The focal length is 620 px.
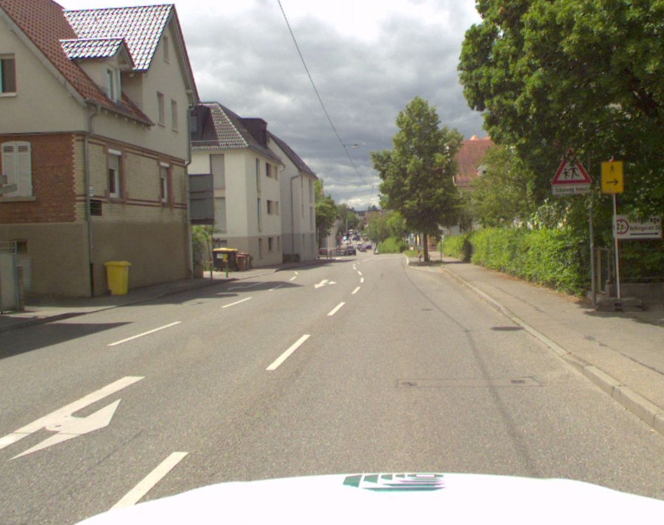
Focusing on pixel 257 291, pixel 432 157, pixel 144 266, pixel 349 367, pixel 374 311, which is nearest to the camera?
pixel 349 367

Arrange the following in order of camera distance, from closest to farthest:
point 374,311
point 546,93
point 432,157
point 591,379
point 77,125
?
point 591,379 < point 546,93 < point 374,311 < point 77,125 < point 432,157

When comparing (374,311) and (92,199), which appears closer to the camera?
(374,311)

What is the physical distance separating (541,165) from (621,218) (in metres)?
2.00

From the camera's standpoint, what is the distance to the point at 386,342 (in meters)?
9.49

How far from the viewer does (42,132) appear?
1969 centimetres

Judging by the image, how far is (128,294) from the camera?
67.5 feet

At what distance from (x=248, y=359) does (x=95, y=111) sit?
14560mm

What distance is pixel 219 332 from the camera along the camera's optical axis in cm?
1115

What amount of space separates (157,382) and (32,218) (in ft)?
49.3

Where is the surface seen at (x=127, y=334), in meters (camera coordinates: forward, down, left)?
(11.38, 1.25, 3.57)

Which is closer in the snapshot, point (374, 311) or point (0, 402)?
point (0, 402)

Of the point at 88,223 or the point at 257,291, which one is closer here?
the point at 88,223

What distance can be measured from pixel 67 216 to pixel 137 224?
3554mm

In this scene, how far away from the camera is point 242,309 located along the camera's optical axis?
50.3 ft

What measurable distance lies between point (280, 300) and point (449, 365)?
34.1ft

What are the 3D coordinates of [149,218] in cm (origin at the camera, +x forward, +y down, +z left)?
(2453, -169, 693)

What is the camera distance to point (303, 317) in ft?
43.1

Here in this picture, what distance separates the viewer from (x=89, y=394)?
21.6 ft

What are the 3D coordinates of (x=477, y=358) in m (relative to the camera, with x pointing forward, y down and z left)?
(8.03, 1.24, -1.94)

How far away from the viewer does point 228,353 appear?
29.6 feet

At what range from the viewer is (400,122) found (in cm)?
4123

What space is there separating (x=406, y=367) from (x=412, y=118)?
35472 millimetres
